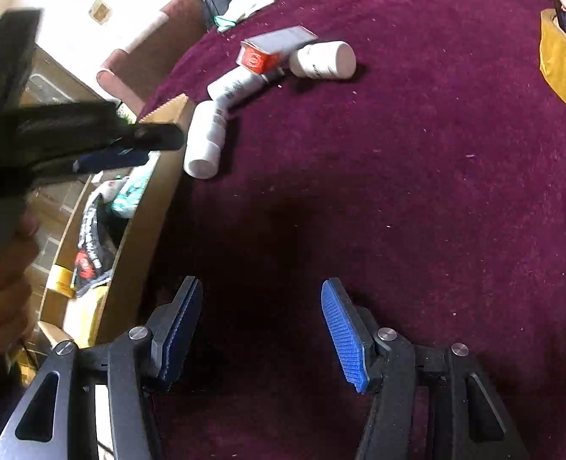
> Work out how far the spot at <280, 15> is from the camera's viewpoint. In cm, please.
About 34.7 centimeters
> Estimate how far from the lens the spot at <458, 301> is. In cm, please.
About 9.8 centimeters
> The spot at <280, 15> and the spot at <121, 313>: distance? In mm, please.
About 493 millimeters
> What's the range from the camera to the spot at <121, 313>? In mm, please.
About 167 millimeters
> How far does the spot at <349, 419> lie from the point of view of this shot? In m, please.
About 0.097 meters
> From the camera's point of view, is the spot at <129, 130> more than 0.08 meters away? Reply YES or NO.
YES
